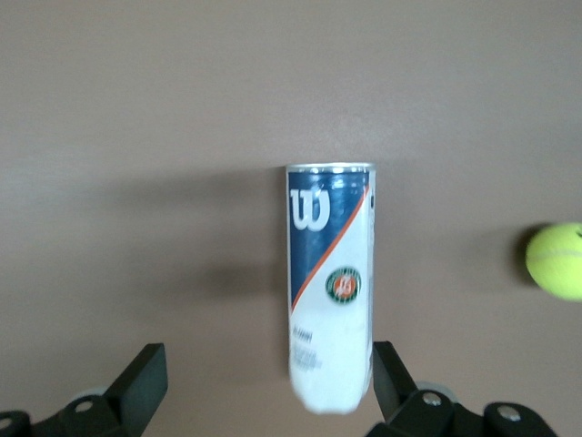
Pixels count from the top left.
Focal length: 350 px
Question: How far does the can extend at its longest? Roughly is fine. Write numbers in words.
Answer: Eight inches

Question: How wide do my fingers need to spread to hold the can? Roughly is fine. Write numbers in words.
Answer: Three inches

